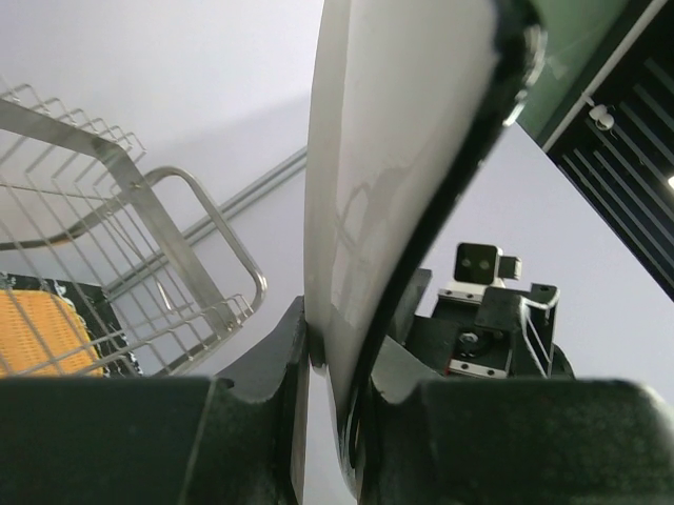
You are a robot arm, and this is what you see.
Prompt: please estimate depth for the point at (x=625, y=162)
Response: 2341mm

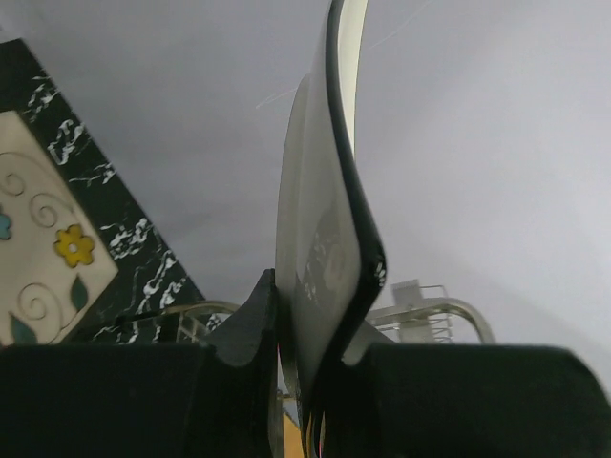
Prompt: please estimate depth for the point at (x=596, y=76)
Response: 443mm

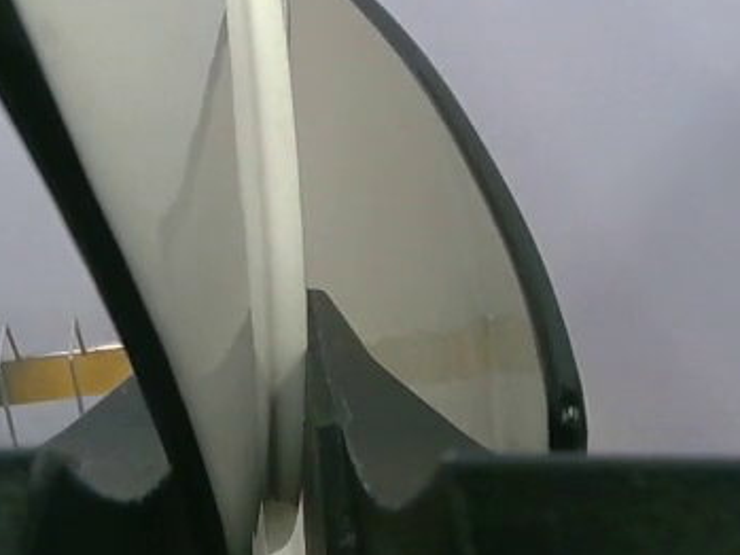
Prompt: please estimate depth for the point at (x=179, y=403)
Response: 70mm

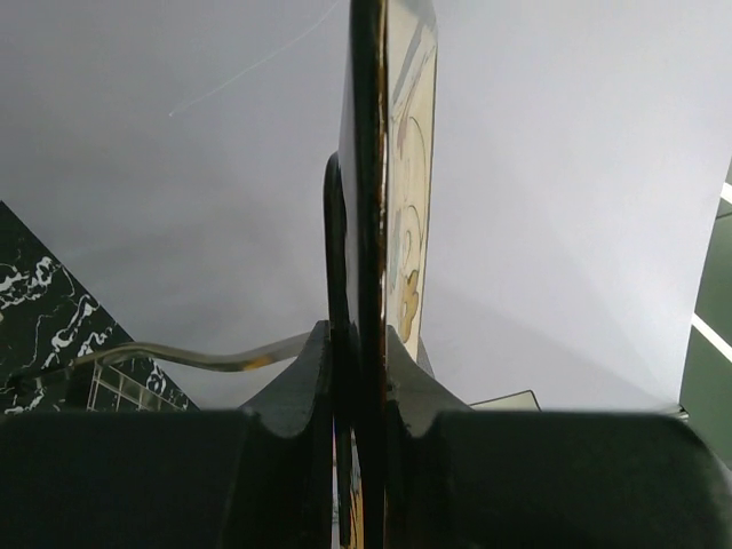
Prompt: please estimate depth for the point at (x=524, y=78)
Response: 511mm

